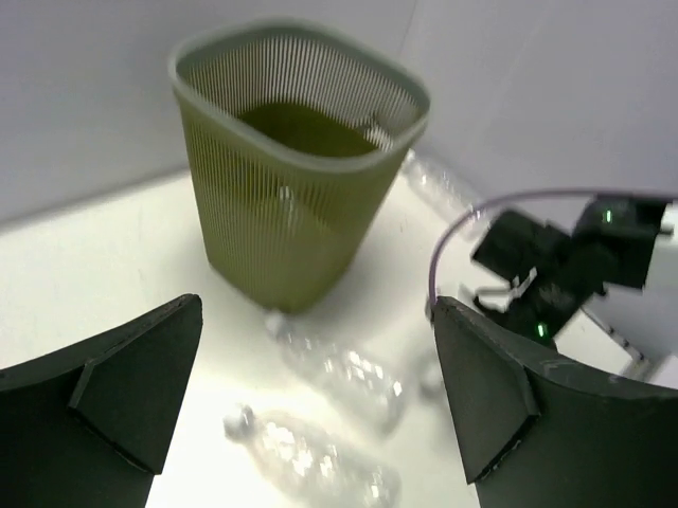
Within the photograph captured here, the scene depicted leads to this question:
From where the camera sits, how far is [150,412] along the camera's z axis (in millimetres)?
110

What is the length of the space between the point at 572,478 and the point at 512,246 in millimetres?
377

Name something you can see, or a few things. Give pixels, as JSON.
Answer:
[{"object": "olive-green mesh bin", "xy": [302, 158]}]

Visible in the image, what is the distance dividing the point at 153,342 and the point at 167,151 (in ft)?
2.162

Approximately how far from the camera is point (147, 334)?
0.107 meters

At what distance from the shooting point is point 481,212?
2.676 feet

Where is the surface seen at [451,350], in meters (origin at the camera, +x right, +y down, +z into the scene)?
(0.037, 0.029, 0.128)

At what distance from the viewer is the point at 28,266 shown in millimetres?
574

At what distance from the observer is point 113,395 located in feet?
0.300

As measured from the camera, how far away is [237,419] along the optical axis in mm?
465

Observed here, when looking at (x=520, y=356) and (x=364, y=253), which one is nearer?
(x=520, y=356)

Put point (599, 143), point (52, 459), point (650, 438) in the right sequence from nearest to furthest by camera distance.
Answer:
1. point (650, 438)
2. point (52, 459)
3. point (599, 143)

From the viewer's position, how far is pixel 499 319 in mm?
457

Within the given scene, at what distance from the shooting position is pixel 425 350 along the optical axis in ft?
2.005

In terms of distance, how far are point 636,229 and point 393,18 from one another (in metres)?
0.645

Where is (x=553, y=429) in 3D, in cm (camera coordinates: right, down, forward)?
(3.7, 2.9, 6.9)

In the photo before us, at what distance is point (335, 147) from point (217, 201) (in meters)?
0.220

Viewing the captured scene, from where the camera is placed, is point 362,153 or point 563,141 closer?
point 362,153
